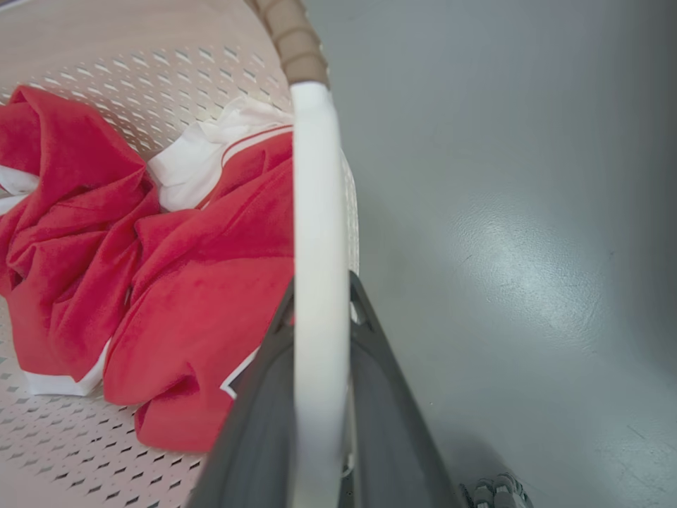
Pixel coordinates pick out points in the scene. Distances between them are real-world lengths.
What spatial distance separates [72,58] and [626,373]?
52.0 centimetres

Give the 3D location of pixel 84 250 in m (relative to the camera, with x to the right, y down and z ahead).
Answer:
(-0.154, -0.002, 0.197)

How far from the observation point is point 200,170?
8.63 inches

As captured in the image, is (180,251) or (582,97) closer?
(180,251)

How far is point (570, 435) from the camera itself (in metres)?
0.37

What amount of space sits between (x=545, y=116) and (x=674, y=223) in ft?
0.52

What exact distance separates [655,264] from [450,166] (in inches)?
8.56

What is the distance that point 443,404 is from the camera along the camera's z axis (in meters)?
0.41

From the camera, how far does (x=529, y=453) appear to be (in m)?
0.38

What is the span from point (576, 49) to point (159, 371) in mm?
477

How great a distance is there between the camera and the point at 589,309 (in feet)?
1.20

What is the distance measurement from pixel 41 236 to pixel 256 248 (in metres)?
0.13

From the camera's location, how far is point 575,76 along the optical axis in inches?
14.45

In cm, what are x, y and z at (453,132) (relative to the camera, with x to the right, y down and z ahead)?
(12.8, -13.6, 39.7)

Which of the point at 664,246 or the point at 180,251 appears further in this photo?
the point at 664,246

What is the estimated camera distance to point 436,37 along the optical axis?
401 mm

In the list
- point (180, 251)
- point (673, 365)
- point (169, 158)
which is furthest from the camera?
point (673, 365)

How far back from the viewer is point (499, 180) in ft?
1.27

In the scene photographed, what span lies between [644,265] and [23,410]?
527mm

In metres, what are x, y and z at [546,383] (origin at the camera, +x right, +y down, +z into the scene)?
(0.218, 0.136, 0.379)

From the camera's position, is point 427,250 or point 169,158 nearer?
point 169,158

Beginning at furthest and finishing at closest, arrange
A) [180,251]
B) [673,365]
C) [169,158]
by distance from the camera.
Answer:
1. [673,365]
2. [169,158]
3. [180,251]

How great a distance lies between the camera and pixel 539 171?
0.38 m
